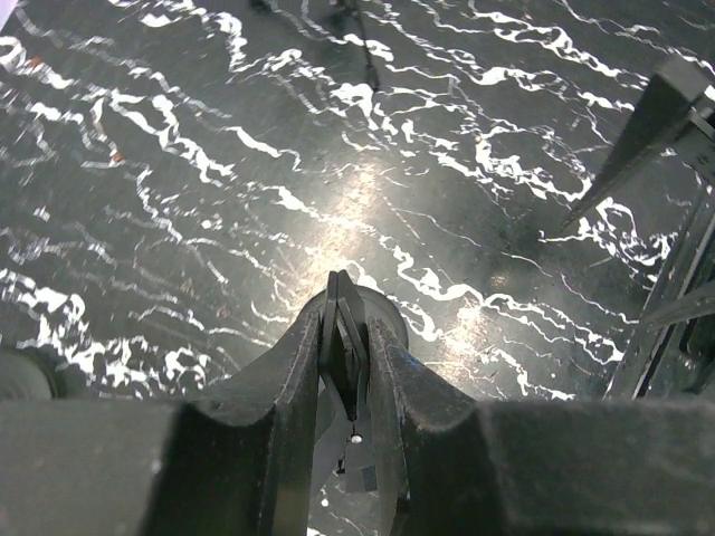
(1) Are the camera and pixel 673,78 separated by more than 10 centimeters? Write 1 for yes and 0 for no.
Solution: 1
